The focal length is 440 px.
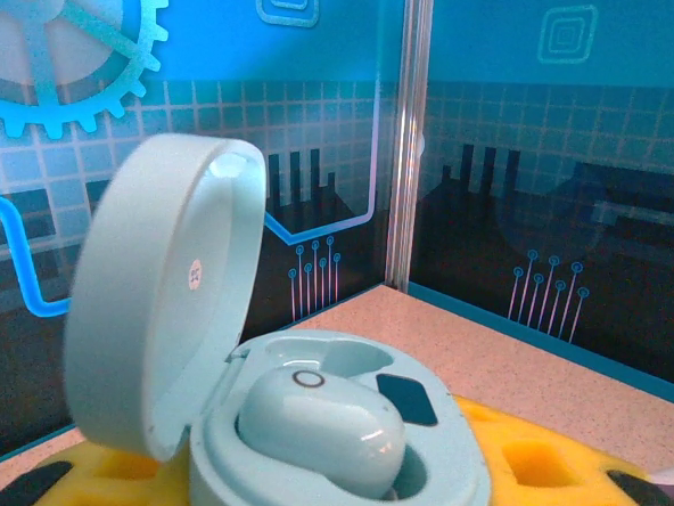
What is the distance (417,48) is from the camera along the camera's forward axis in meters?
0.80

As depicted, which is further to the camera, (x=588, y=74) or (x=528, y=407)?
(x=588, y=74)

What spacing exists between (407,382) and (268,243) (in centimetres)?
66.0

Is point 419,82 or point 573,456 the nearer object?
point 573,456

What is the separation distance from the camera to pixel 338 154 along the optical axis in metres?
0.78

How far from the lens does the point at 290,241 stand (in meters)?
0.76

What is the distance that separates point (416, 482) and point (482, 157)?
800 mm

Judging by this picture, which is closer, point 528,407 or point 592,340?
point 528,407

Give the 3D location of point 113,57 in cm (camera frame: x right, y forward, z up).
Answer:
(-25.1, 49.0, 21.9)

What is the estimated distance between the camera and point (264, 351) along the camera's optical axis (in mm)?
82

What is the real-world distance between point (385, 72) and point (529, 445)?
2.681 feet

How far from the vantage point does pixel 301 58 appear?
2.192 feet

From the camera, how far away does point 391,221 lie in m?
0.93

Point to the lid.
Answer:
[159, 303]

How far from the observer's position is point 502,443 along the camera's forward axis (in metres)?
0.07

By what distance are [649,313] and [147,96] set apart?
762mm

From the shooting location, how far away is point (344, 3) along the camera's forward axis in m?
0.70

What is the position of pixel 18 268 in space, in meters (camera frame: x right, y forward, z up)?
(-0.351, 0.477, -0.017)
